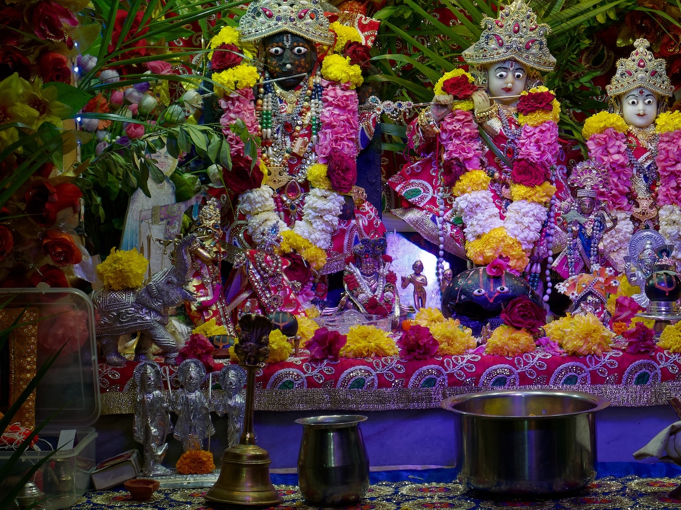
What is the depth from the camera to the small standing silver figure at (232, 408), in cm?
388.3
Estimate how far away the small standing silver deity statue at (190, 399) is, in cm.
382.8
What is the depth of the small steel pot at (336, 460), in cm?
316.4
